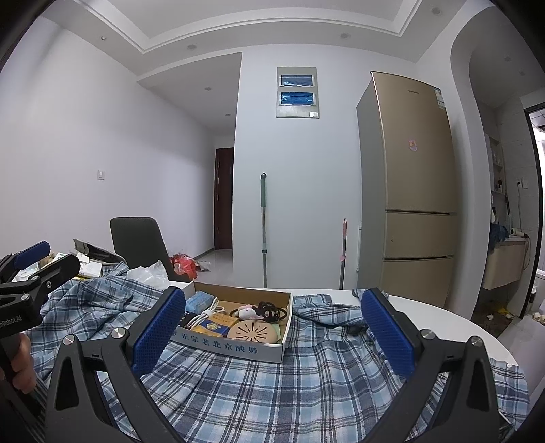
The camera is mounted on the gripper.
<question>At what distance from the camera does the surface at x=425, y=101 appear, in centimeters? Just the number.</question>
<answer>81.6</answer>
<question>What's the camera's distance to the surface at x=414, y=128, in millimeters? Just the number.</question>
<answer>857</answer>
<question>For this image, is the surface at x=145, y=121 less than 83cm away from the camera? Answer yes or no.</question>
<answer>No</answer>
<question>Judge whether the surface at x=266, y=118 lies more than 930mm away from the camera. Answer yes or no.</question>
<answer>Yes</answer>
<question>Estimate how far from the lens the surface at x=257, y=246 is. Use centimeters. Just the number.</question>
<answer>154.1</answer>
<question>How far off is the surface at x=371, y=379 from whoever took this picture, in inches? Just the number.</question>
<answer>8.0</answer>
